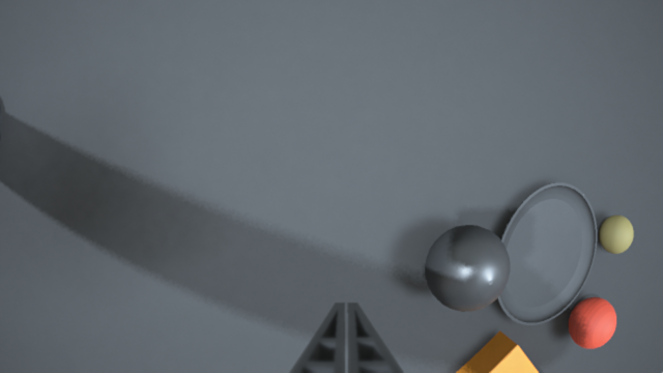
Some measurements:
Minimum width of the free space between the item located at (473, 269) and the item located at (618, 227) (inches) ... 6.2
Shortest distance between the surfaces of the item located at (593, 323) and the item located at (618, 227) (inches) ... 2.0
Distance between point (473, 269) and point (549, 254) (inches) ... 5.7
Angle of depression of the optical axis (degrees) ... 81
